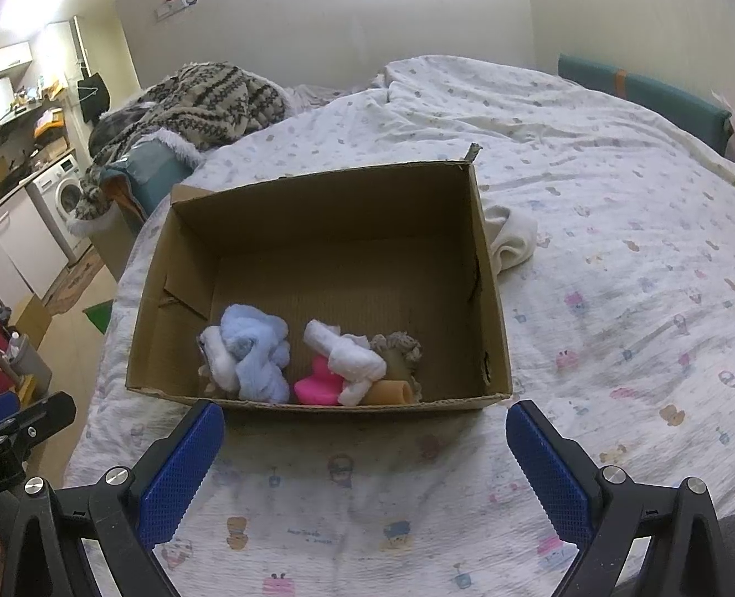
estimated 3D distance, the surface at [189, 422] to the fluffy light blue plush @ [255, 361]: 0.151 metres
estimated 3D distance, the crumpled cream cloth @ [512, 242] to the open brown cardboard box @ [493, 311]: 0.155 metres
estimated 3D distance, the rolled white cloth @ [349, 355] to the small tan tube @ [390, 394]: 0.041 metres
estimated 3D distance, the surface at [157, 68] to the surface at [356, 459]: 1.988 metres
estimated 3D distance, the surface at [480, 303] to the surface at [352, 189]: 0.142 metres
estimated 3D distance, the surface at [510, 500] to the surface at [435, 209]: 0.250 metres
